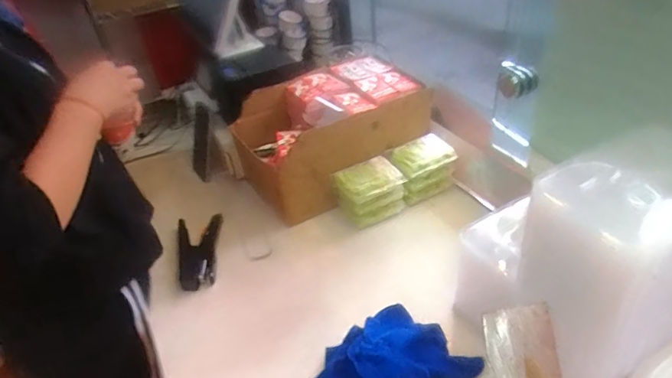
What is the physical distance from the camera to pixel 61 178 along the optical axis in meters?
0.586

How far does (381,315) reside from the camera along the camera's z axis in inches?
27.68

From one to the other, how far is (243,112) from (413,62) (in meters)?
0.425

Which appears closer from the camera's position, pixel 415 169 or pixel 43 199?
pixel 43 199

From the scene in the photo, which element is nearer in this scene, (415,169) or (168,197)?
(415,169)

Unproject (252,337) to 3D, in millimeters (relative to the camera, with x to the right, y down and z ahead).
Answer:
(-125, 221, 704)

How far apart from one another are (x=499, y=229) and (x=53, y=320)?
692 mm

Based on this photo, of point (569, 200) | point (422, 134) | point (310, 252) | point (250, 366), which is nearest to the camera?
point (569, 200)

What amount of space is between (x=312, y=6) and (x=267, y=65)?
0.208 meters

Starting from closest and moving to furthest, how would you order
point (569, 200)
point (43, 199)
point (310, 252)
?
1. point (569, 200)
2. point (43, 199)
3. point (310, 252)

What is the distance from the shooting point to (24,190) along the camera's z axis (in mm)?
531

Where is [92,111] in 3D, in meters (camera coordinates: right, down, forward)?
(-0.324, -0.103, 0.630)

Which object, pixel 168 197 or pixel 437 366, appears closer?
pixel 437 366

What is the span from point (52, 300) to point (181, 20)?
0.763 metres

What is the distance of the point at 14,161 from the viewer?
0.540 meters

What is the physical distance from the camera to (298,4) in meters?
1.008

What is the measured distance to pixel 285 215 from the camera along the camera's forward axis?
883 mm

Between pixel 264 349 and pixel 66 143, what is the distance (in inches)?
15.02

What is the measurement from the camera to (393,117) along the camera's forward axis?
85.8 centimetres

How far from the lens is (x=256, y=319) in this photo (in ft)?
2.398

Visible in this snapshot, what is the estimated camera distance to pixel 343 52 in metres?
1.036

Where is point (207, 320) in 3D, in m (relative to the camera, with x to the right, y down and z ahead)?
(-0.201, 0.206, 0.738)

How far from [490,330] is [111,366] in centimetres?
74.4
